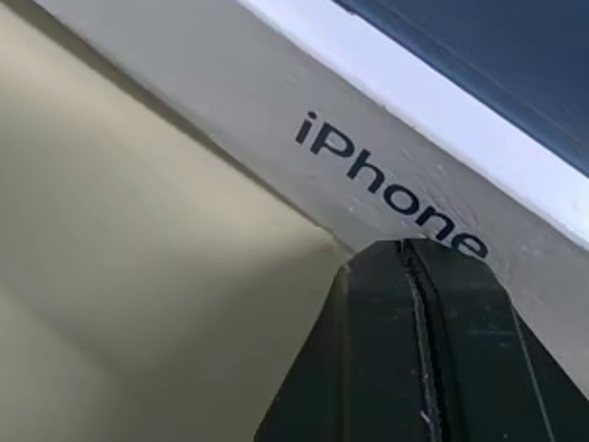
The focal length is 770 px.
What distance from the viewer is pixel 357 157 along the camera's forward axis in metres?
0.091

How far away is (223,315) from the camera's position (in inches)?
4.07

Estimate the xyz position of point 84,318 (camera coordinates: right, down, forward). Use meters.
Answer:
(-0.026, 0.012, 0.097)

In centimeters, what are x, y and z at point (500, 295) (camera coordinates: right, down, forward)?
(2.0, 0.7, 7.2)

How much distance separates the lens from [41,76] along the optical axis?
111 mm

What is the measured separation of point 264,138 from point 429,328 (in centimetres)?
3.7

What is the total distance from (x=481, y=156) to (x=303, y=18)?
2.5 centimetres

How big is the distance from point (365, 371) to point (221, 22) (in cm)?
4.4

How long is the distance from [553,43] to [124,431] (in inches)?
2.82

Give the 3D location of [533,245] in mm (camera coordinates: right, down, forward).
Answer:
(27, 3, 85)

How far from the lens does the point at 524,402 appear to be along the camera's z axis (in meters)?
0.063

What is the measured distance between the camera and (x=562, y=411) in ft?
0.208

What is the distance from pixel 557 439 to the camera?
6.1 centimetres

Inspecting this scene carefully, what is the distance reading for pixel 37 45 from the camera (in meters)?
0.110

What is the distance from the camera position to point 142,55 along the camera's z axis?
9.9cm

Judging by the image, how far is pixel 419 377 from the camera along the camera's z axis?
0.066 meters

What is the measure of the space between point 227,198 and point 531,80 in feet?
0.149
